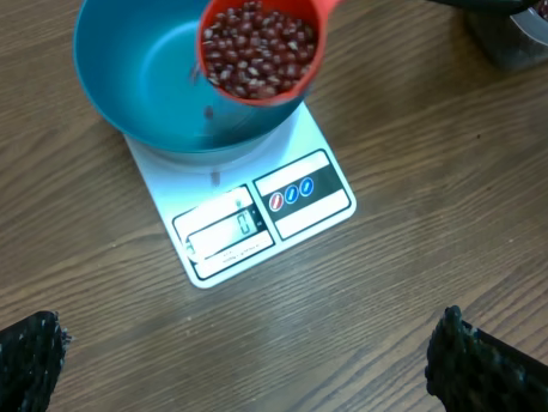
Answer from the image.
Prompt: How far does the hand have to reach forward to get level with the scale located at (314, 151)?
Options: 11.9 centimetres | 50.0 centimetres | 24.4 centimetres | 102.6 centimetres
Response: 24.4 centimetres

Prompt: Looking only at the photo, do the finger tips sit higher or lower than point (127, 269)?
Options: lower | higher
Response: lower

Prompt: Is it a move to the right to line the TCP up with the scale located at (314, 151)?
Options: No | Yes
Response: Yes

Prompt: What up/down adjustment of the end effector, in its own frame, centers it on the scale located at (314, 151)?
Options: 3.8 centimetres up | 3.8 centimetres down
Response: 3.8 centimetres down

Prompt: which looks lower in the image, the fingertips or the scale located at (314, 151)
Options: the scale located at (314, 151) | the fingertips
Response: the fingertips

